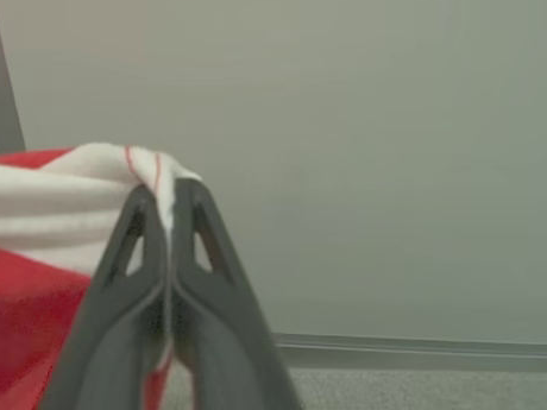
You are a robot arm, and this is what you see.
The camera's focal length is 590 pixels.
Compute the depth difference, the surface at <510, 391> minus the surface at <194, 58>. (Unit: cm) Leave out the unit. -15.2
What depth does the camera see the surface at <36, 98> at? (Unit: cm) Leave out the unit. 43.0
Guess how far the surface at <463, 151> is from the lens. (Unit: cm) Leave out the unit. 47.7
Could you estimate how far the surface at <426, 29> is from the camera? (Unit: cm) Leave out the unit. 41.6
